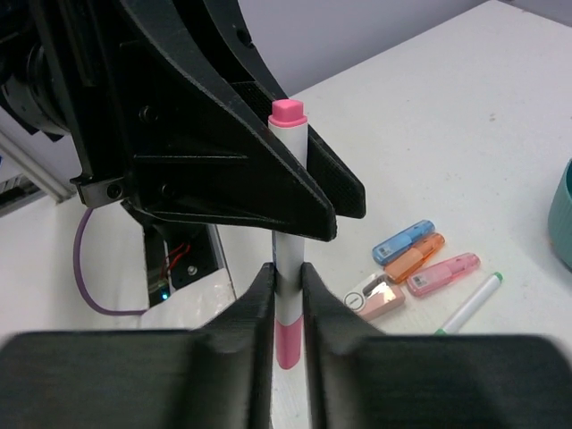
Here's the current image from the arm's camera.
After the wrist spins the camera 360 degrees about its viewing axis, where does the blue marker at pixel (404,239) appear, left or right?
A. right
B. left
A. right
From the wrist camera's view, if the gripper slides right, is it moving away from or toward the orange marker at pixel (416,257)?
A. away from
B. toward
B. toward
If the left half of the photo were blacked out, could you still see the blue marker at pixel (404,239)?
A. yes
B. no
A. yes
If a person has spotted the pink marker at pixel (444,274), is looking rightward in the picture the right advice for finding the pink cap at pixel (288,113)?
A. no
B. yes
A. no
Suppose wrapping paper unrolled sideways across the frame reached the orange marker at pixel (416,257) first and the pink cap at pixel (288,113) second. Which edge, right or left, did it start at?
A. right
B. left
A. right
